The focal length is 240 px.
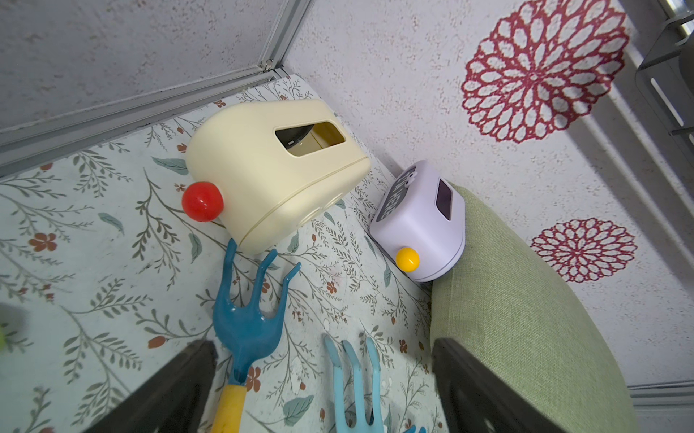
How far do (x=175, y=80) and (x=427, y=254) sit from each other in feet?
1.37

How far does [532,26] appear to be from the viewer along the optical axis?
36.1 cm

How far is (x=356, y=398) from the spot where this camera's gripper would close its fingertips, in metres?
0.17

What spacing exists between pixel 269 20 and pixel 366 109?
0.23m

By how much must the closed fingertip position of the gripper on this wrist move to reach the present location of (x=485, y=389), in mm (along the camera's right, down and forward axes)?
(42, -6, -30)

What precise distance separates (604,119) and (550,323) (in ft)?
1.10

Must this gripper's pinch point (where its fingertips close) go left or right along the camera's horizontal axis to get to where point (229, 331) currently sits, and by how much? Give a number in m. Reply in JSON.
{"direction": "left", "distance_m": 0.078}

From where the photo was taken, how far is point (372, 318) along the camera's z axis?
30.7 cm

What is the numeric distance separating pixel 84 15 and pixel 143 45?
64 millimetres

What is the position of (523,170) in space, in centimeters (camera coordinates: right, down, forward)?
(37.7, -8.2, 47.0)

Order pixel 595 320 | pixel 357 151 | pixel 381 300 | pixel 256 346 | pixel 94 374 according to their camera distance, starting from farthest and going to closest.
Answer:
pixel 595 320 → pixel 381 300 → pixel 357 151 → pixel 256 346 → pixel 94 374

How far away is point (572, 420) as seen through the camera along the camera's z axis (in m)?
0.23

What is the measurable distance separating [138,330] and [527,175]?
0.62m

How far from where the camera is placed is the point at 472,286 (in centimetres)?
31.2

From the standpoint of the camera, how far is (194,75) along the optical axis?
37.1 cm

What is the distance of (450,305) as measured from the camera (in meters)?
0.30

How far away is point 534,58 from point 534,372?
16.49 inches

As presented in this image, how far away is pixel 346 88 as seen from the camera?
19.94 inches

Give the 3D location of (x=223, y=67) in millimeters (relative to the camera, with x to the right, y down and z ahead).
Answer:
(-181, -236, 414)

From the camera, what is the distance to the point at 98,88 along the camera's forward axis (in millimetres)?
263

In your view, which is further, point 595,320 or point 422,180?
point 595,320

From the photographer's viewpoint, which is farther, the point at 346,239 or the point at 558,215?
the point at 558,215

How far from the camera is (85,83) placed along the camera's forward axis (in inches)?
9.85

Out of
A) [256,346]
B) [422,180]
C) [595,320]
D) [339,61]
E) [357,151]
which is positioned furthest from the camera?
[595,320]

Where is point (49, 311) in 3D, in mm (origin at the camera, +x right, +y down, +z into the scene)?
(-177, 57, 153)

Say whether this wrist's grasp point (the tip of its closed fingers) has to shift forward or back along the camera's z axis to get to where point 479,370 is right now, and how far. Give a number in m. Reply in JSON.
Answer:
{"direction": "back", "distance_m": 0.025}
